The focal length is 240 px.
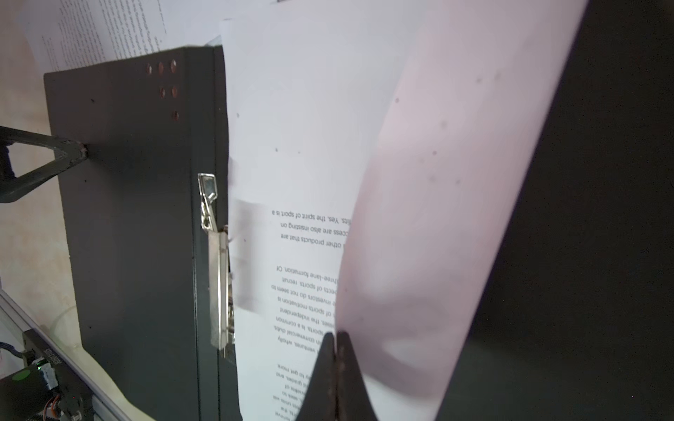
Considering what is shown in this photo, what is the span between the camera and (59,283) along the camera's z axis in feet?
1.010

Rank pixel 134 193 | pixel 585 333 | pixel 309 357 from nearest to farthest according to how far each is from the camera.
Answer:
pixel 585 333
pixel 309 357
pixel 134 193

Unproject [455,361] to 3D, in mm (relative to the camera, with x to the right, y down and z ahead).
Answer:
(55, 64, 108)

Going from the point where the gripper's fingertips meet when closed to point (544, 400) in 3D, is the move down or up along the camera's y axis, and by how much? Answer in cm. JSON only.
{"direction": "down", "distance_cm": 2.2}

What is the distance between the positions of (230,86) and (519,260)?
16.4 cm

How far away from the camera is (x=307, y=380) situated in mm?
146

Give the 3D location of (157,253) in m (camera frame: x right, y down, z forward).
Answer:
(-0.145, 0.032, 0.191)

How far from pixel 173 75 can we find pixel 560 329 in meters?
0.239

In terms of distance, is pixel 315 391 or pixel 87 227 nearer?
pixel 315 391

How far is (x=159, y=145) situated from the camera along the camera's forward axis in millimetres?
171

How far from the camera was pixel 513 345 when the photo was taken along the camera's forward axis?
0.321 feet

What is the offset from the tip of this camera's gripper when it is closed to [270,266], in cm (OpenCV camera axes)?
(-3.9, -1.9, 4.9)

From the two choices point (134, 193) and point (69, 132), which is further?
point (69, 132)

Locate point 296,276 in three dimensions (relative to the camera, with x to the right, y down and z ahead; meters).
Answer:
(-0.023, 0.036, 0.137)

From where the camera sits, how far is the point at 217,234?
6.22 inches

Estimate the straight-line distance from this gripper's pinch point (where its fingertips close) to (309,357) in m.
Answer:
0.060

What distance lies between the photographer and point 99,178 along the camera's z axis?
0.215 metres

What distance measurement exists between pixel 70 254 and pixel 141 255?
156 millimetres

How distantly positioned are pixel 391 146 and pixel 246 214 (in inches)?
3.73

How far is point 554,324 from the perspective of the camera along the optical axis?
3.58 inches

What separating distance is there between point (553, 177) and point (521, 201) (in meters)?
0.012

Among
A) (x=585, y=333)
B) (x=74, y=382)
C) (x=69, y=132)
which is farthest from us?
(x=74, y=382)

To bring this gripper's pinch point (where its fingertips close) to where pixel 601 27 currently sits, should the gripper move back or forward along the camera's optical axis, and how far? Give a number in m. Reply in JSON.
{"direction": "back", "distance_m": 0.020}

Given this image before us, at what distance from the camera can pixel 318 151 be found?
0.118 metres

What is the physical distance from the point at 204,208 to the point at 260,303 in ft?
0.229

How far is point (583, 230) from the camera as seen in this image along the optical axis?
83mm

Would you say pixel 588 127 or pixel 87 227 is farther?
pixel 87 227
